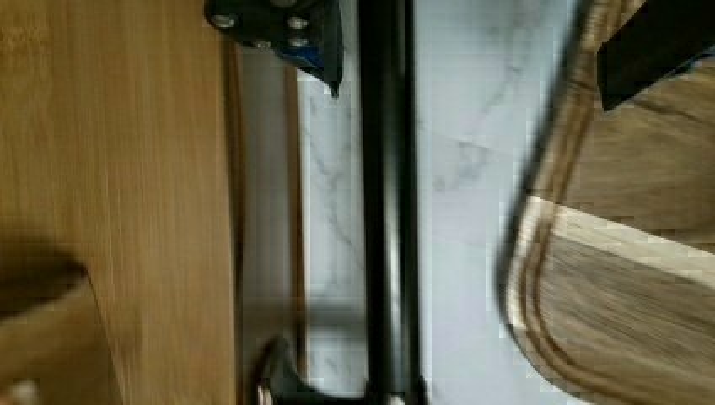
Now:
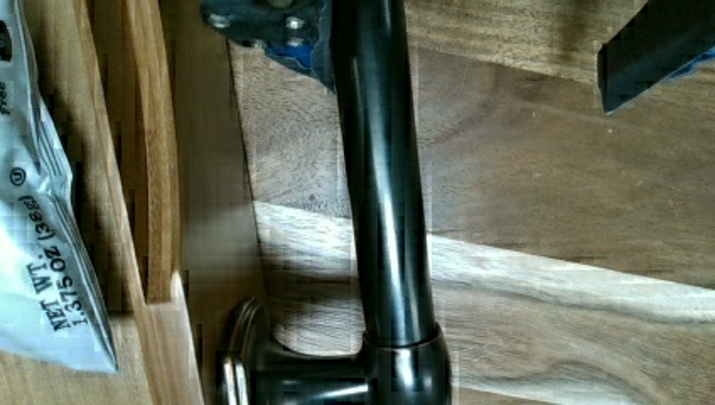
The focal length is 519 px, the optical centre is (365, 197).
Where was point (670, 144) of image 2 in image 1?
out of view
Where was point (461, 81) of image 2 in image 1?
out of view
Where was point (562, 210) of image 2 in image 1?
out of view
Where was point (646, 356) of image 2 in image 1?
out of view
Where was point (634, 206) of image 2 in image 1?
out of view
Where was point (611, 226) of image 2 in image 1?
out of view
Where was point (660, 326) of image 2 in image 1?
out of view
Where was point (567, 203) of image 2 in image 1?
out of view
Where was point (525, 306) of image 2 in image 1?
out of view
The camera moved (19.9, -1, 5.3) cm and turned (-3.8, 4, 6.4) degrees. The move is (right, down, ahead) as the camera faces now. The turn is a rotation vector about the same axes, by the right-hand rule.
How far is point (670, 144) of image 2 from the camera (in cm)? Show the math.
In image 1: out of view, so can't triangulate
Depth by eye ~ 21.9 cm
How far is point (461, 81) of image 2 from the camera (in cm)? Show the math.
In image 1: out of view, so can't triangulate
Depth by eye ~ 21.1 cm
